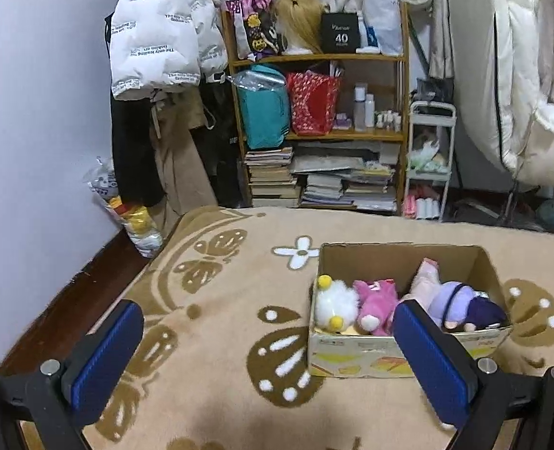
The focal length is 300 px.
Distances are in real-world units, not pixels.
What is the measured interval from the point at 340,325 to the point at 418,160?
3.289 ft

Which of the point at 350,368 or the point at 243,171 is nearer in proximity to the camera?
the point at 350,368

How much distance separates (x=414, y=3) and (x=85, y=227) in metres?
1.688

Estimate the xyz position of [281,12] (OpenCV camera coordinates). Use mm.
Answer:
(22, -823, 945)

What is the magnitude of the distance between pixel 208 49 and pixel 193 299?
86.0cm

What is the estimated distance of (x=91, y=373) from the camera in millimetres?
63

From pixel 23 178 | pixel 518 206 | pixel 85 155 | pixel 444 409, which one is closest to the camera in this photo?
pixel 444 409

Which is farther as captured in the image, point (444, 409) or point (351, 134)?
point (351, 134)

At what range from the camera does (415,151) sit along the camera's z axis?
112.5 cm

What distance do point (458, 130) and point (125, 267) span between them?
68.92 inches

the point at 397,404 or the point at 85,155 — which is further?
the point at 85,155

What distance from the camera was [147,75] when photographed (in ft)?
2.409

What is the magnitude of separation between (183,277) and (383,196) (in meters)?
0.999

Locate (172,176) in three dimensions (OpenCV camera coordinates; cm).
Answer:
(-43.9, -20.2, 119.2)

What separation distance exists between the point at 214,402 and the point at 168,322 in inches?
6.16

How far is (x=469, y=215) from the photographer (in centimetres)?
123.9

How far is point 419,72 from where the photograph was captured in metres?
1.131

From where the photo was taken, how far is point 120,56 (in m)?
0.702

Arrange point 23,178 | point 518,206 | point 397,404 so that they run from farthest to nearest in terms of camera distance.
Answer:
point 518,206 > point 23,178 > point 397,404

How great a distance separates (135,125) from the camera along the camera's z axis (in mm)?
978

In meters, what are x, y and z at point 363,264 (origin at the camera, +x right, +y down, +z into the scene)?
(0.121, 0.055, 0.401)

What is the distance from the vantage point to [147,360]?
37.3 cm

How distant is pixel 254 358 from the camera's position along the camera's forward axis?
14.77 inches
